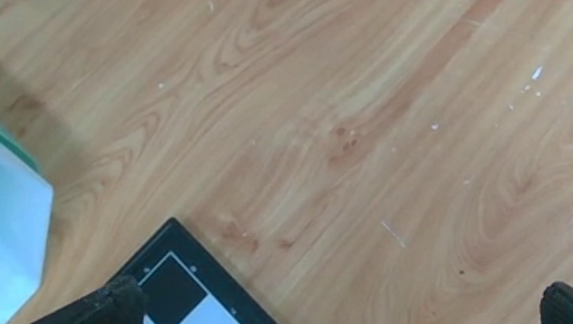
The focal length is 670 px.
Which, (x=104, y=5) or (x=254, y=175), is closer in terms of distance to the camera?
(x=254, y=175)

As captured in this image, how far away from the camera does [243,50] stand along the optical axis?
0.450m

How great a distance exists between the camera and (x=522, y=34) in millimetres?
408

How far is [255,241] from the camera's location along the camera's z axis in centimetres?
41.1

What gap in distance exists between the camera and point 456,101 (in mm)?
406

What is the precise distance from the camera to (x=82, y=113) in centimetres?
46.5

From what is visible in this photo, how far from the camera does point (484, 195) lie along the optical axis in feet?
1.268

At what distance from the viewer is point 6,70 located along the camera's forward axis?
19.23 inches

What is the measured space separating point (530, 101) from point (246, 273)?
202 millimetres

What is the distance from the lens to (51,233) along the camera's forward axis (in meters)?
0.445

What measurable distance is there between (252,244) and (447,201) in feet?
0.398

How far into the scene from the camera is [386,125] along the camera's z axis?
0.412m

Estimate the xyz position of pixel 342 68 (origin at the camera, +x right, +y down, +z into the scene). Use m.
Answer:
(0.036, -0.059, 0.430)

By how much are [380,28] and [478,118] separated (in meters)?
0.087

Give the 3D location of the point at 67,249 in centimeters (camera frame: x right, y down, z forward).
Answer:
(-14.0, 5.7, 43.9)

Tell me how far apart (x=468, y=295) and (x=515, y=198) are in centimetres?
6.4

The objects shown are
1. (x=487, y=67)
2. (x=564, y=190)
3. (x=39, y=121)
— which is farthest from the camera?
(x=39, y=121)

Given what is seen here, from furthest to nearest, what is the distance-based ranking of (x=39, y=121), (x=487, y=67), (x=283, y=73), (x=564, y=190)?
1. (x=39, y=121)
2. (x=283, y=73)
3. (x=487, y=67)
4. (x=564, y=190)

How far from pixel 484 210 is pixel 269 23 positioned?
0.187m

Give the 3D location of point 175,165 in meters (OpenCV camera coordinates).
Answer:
(-0.070, 0.003, 0.438)

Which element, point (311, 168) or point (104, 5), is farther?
point (104, 5)

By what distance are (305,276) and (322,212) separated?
0.041m
